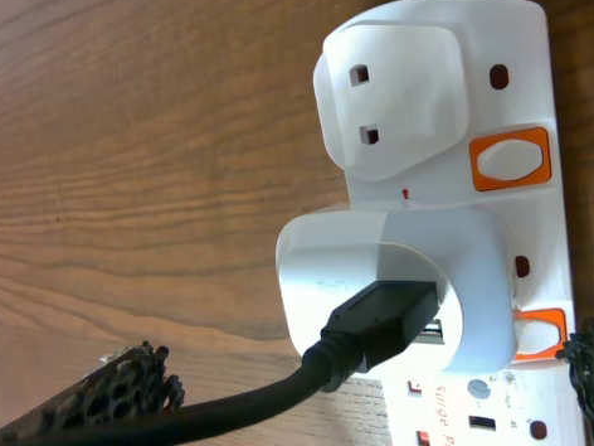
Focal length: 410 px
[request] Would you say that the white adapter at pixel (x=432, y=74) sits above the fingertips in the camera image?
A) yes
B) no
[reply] A) yes
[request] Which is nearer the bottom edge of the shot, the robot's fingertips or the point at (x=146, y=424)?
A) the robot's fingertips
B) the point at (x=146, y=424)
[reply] B) the point at (x=146, y=424)
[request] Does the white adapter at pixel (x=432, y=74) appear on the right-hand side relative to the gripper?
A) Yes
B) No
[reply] A) Yes
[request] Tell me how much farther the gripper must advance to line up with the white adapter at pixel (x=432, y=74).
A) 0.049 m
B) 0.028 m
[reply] A) 0.049 m
